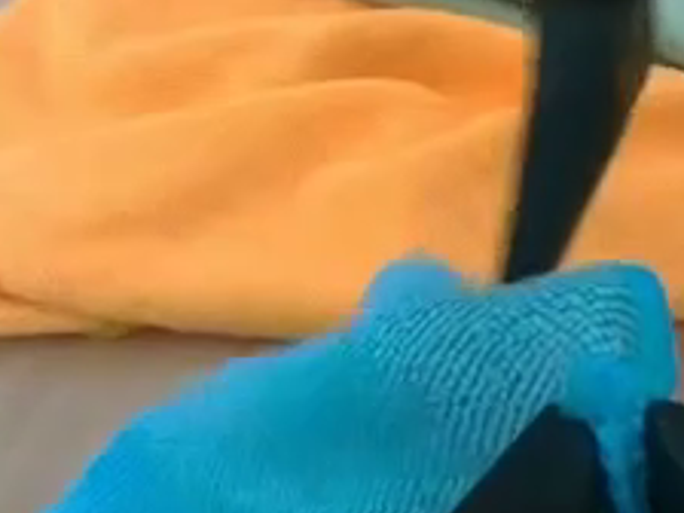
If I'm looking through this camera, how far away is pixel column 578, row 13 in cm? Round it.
17

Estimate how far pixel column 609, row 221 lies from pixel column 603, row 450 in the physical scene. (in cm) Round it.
19

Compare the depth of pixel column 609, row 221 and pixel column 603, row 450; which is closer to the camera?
pixel column 603, row 450

